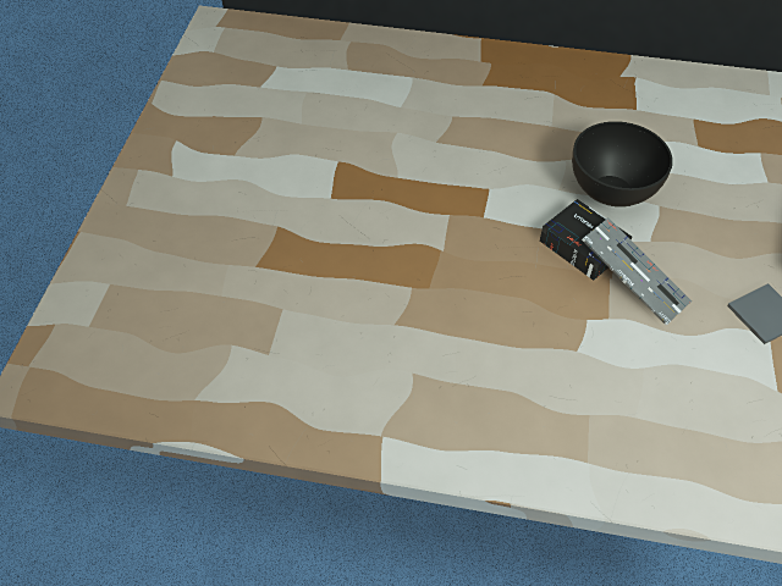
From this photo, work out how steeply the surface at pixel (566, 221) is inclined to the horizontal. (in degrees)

Roughly 0 degrees

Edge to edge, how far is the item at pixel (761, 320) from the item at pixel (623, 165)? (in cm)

Roughly 15.0 cm

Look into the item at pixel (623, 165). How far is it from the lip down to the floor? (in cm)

Roughly 5.8 cm

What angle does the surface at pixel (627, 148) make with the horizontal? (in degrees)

Roughly 63 degrees

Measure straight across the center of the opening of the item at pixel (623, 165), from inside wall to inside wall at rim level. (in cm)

Roughly 10.9 cm

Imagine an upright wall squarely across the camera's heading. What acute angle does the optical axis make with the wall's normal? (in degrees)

Roughly 53 degrees

